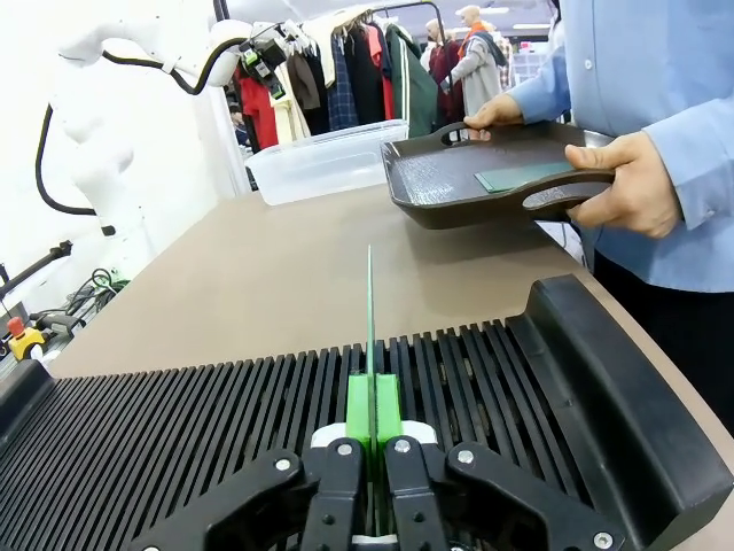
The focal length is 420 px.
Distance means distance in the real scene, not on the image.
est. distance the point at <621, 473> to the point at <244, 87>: 2184 mm
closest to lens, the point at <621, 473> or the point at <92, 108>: the point at <621, 473>
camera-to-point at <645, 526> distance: 118 mm
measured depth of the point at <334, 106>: 1789 mm
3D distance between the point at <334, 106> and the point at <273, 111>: 339 mm
